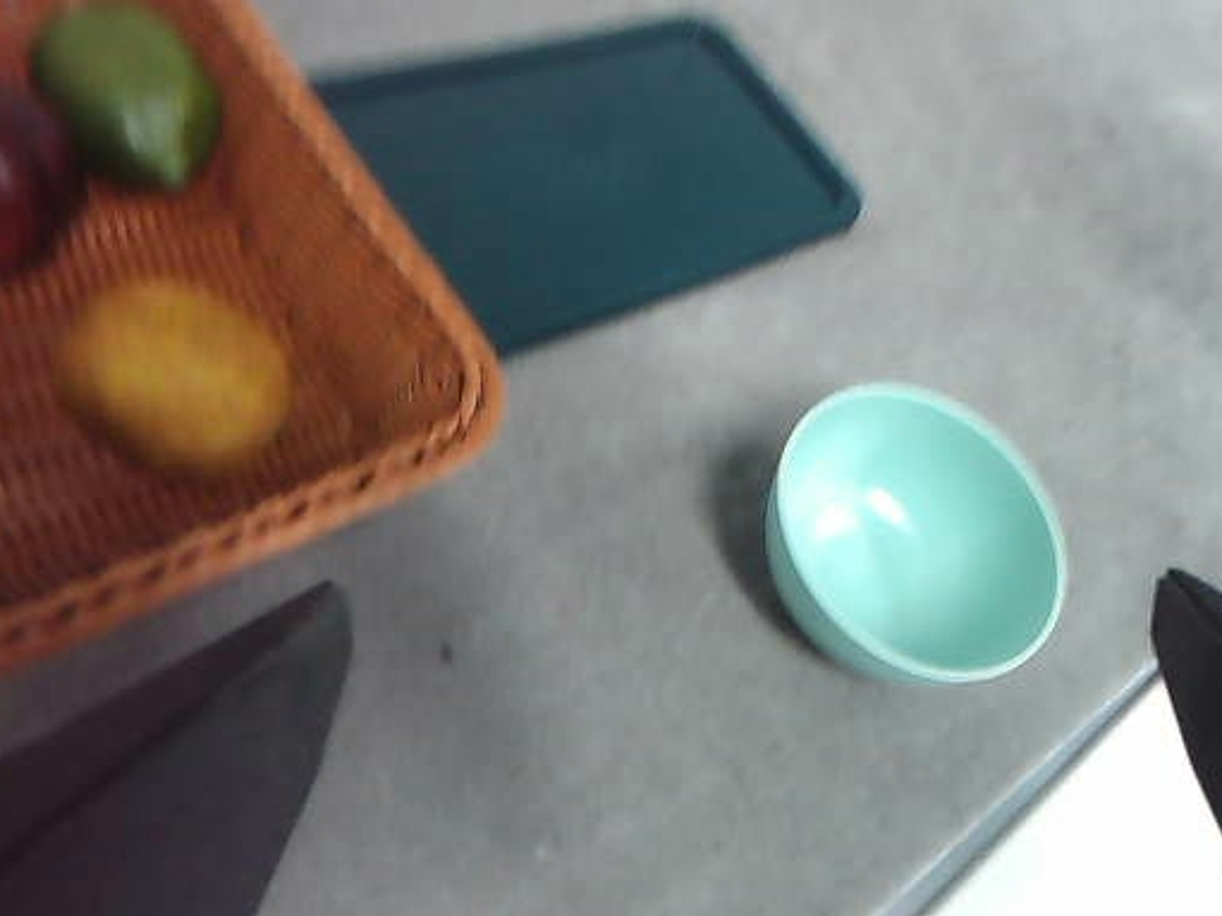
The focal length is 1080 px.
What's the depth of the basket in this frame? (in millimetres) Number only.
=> 384
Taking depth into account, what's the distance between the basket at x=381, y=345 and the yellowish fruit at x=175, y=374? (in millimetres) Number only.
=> 69
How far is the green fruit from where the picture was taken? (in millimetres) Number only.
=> 381
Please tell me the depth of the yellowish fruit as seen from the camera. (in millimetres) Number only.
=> 333
